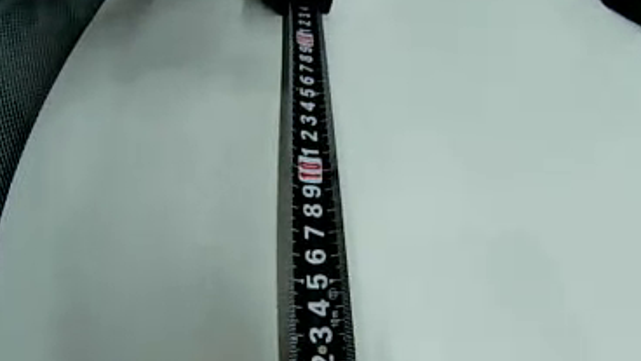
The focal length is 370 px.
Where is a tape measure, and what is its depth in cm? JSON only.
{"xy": [317, 320], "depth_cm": 13.0}
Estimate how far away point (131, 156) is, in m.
0.171
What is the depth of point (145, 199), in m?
0.160
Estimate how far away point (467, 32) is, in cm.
23.0
